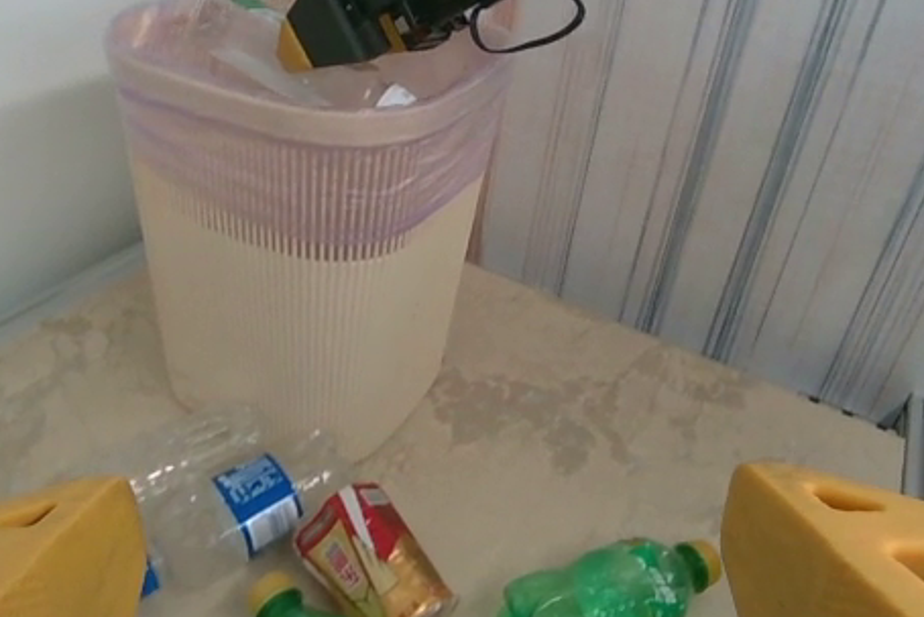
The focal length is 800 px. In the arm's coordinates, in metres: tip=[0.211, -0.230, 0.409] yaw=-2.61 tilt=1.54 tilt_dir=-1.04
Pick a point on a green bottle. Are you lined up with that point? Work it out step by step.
Green bottle: at (593, 611)
Spot straight below the gripper: below the image
Error right in the image ~ 0.127 m
Error up in the image ~ 0.233 m
Image right, in the arm's axes = (cos(yaw), sin(yaw)) = (cos(-2.61), sin(-2.61)) = (-0.862, -0.507)
Image up, in the arm's axes = (-sin(yaw), cos(yaw)) = (0.507, -0.862)
Move = error right * image right + error up * image up = 0.127 * (-0.862, -0.507) + 0.233 * (0.507, -0.862) = (0.009, -0.265) m
Goal = tip + move = (0.211, -0.230) + (0.009, -0.265) = (0.220, -0.495) m
Distance to move = sqrt(0.009**2 + (-0.265)**2) = 0.265 m
Lined up (within 0.02 m)? 0.265 >= 0.02, so no
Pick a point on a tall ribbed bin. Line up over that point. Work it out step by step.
Tall ribbed bin: at (308, 229)
Spot straight below the gripper: below the image
Error right in the image ~ -0.057 m
Error up in the image ~ 0.343 m
Image right, in the arm's axes = (cos(yaw), sin(yaw)) = (cos(-2.61), sin(-2.61)) = (-0.862, -0.507)
Image up, in the arm's axes = (-sin(yaw), cos(yaw)) = (0.507, -0.862)
Move = error right * image right + error up * image up = -0.057 * (-0.862, -0.507) + 0.343 * (0.507, -0.862) = (0.223, -0.267) m
Goal = tip + move = (0.211, -0.230) + (0.223, -0.267) = (0.434, -0.497) m
Distance to move = sqrt(0.223**2 + (-0.267)**2) = 0.348 m
Lined up to begin with (within 0.02 m)? 0.348 >= 0.02, so no
